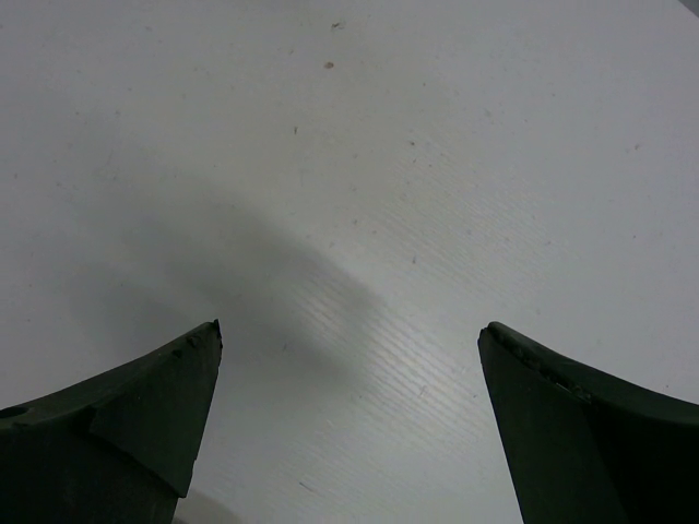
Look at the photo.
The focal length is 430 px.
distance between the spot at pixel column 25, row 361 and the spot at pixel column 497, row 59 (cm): 32.7
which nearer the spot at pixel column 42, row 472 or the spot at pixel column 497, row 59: spot at pixel column 42, row 472
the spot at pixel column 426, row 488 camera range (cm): 25.3
